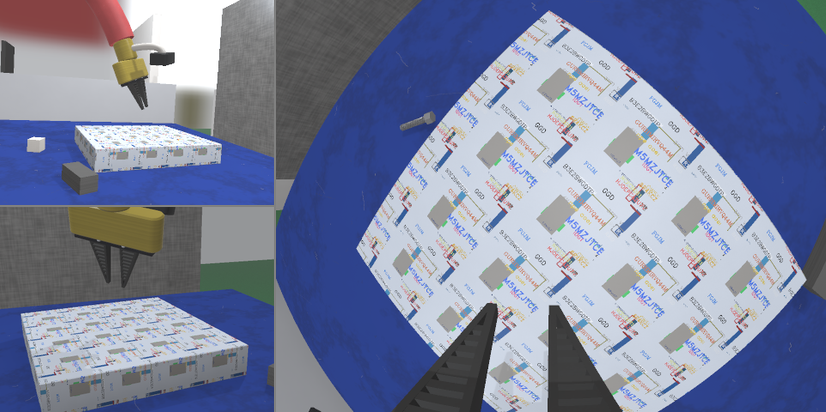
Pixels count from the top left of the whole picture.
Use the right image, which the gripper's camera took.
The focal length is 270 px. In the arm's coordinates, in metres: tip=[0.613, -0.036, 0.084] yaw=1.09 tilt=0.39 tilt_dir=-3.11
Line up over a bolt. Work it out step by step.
Bolt: pixel (419, 121)
Going straight down, the gripper lands at: (552, 269)
Gap right in the picture ≈ -0.122 m
Gap up in the picture ≈ 0.106 m
Picture right, in the arm's axes = (cos(yaw), sin(yaw)) = (cos(1.09), sin(1.09)) = (0.462, 0.887)
Picture up, in the arm's axes = (-sin(yaw), cos(yaw)) = (-0.887, 0.462)
Move = gap right × picture right + gap up × picture up = -0.122 × (0.462, 0.887) + 0.106 × (-0.887, 0.462) = (-0.150, -0.059) m
New position = tip + move = (0.613, -0.036) + (-0.150, -0.059) = (0.463, -0.095) m
Length of the move = √((-0.150)² + (-0.059)²) = 0.161 m
Lined up before the move (within 0.02 m)? 0.161 ≥ 0.02, so no
